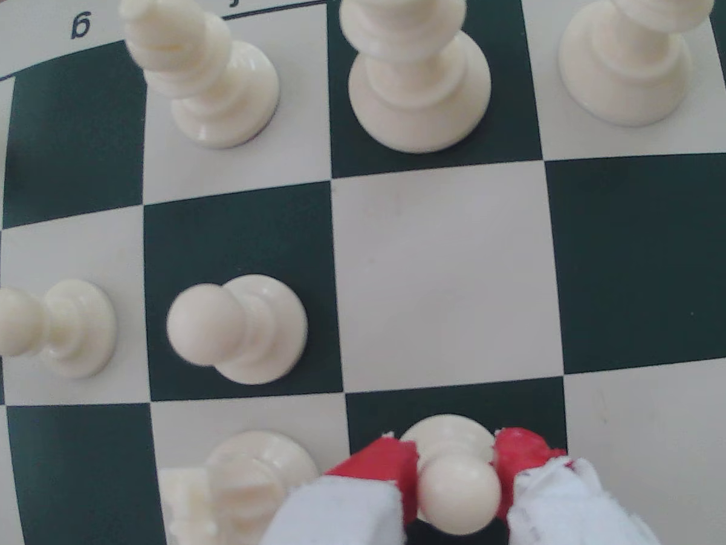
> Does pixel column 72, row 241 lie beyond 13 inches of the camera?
no
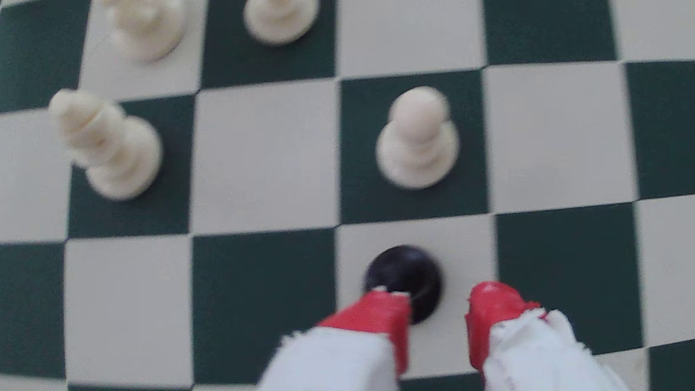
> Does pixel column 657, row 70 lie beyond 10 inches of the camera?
no
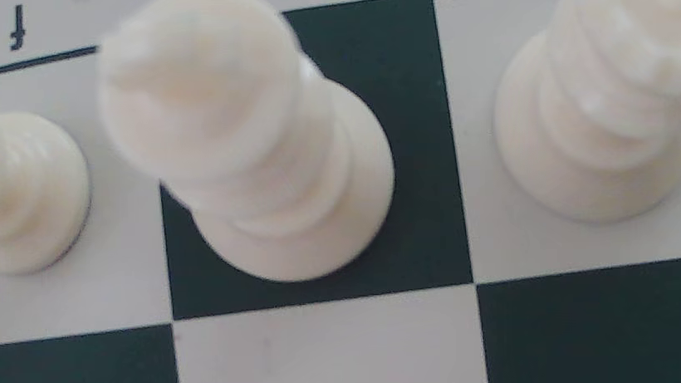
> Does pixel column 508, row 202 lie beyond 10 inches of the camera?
no
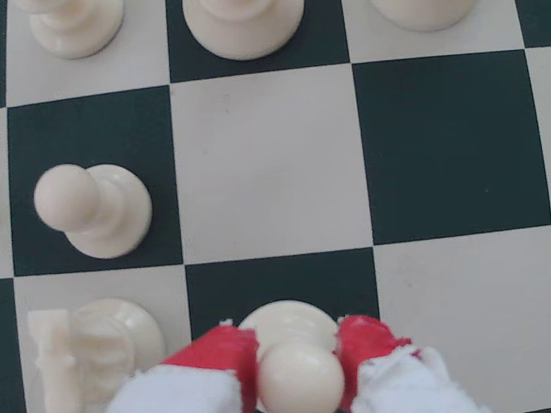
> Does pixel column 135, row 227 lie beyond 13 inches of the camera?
no
